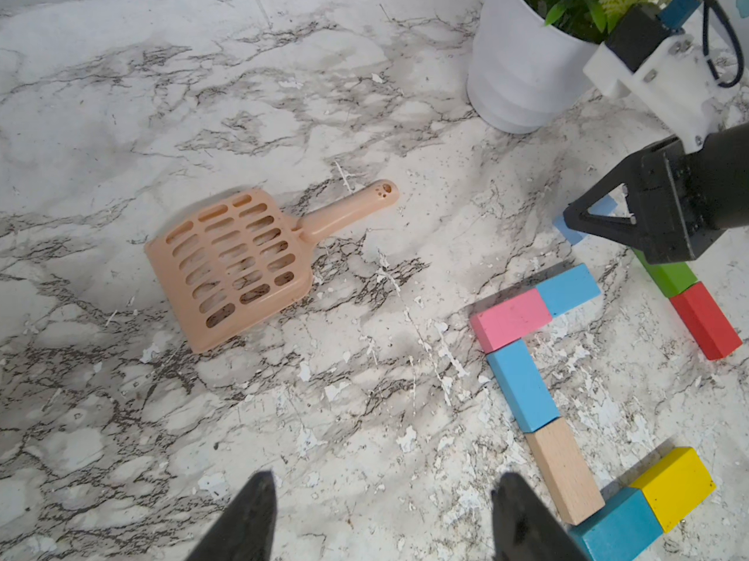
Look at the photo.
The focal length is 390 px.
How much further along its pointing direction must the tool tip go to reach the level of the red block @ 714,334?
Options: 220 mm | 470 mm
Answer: 220 mm
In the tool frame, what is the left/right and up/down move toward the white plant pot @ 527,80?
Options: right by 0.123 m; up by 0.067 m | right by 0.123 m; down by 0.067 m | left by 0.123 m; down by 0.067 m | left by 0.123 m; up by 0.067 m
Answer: right by 0.123 m; up by 0.067 m
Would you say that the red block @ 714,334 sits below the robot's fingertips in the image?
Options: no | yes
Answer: no
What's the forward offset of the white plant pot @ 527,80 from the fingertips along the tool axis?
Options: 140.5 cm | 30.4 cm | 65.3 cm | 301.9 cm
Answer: 30.4 cm
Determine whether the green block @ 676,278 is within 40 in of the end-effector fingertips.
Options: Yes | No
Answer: Yes
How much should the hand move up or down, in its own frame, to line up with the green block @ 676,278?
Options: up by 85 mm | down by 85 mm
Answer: down by 85 mm
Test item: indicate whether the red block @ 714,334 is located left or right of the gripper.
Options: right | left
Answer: right
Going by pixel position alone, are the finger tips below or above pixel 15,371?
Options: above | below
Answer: below
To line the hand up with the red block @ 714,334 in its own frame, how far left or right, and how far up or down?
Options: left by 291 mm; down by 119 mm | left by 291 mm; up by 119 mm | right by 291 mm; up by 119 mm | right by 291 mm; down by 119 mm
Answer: right by 291 mm; down by 119 mm
